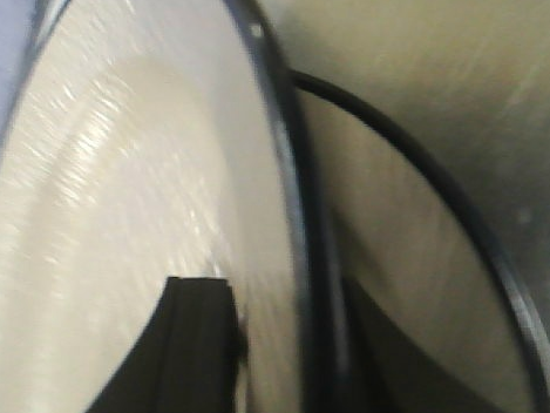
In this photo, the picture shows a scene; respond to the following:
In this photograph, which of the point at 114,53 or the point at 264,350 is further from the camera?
the point at 114,53

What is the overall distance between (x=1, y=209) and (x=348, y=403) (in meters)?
0.20

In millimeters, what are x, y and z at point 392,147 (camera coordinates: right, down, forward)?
(31, -16, 153)

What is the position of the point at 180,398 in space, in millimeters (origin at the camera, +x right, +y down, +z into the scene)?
(-12, 25, 76)

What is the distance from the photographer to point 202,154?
151mm

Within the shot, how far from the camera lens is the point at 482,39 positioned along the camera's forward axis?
164 mm

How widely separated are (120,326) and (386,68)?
0.389ft

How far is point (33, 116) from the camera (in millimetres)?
219

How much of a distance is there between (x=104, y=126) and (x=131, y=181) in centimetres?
2.3

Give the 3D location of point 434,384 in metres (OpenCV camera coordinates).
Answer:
(0.020, 0.023, 0.077)

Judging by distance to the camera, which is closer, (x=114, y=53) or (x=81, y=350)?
(x=114, y=53)

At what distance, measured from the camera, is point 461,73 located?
166mm

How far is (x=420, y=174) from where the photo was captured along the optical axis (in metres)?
0.15

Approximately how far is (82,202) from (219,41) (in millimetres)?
113

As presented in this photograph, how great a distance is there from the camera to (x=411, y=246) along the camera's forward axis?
0.15 m

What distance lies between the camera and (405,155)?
0.15 meters

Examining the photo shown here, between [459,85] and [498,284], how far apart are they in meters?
0.06

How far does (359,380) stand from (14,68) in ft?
1.15

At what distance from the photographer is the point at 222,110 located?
122mm

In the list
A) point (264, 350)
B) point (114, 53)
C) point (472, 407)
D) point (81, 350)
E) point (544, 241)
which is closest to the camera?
point (472, 407)

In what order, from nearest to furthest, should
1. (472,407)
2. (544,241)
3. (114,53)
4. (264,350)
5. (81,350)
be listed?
1. (472,407)
2. (264,350)
3. (544,241)
4. (114,53)
5. (81,350)

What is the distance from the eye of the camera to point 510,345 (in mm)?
132

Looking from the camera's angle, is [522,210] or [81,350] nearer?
[522,210]
